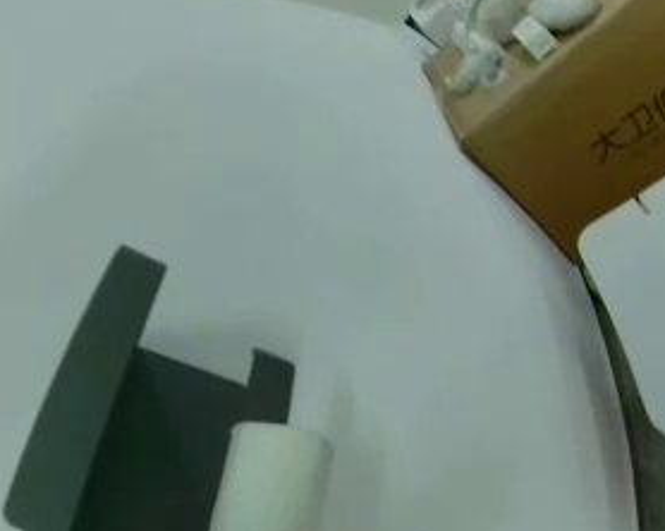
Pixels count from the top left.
In this image, the depth of the point at [355, 180] is roughly 446 millimeters.
The Euclidean distance from the point at [592, 462] to the point at [130, 202] measures 725 millimeters.
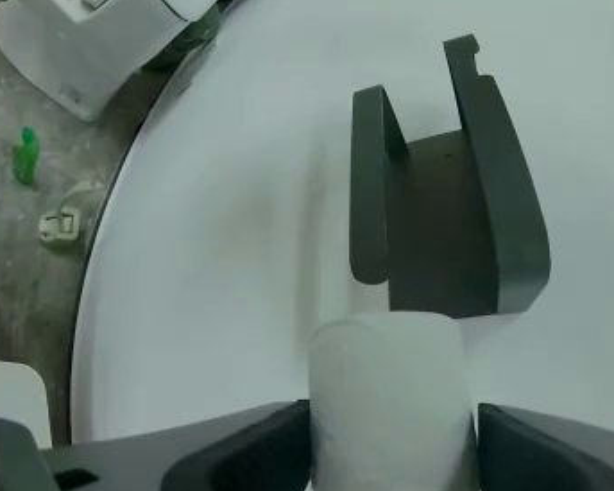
In this image, the depth of the fuller roll @ [389, 475] is roughly 63 millimeters.
The Euclidean distance from the fuller roll @ [389, 475] to the point at [290, 275] measures 214 millimeters.
